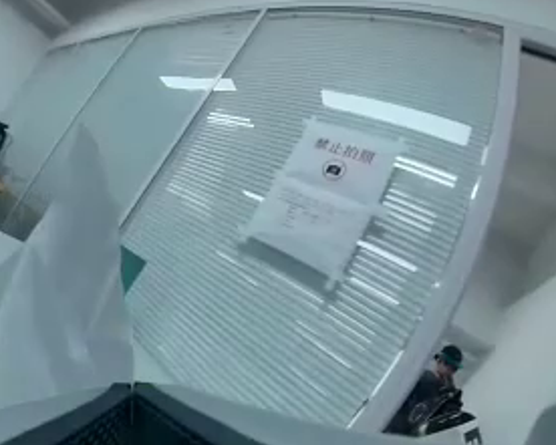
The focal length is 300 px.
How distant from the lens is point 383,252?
905 millimetres

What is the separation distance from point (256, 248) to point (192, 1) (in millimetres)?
2002

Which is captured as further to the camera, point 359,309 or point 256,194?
point 256,194

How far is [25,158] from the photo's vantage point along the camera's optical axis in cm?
193.4

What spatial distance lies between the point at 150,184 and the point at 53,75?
2600 millimetres

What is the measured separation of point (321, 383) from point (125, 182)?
1165mm

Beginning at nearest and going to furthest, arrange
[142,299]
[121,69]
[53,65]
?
[142,299]
[121,69]
[53,65]

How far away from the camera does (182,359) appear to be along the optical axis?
882 millimetres

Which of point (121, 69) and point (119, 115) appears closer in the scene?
point (119, 115)

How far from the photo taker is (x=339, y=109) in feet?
3.772

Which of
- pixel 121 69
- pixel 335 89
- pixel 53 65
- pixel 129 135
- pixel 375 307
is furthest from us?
pixel 53 65

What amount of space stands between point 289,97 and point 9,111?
376.6 cm

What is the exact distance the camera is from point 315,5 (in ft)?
4.641

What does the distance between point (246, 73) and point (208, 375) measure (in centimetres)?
127.2

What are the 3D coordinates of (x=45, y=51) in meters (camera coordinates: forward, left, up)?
(3.122, 2.995, 2.578)

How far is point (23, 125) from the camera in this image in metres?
2.279

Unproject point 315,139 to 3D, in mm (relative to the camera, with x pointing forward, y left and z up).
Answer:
(1107, -136, 282)

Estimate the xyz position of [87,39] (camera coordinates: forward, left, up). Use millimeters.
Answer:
(2496, 1785, 2009)

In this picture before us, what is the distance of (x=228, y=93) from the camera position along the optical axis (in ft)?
4.468

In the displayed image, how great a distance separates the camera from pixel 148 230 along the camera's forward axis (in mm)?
1147

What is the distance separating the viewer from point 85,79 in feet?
6.780

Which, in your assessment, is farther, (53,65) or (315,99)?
(53,65)

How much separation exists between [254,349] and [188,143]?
89.7 centimetres
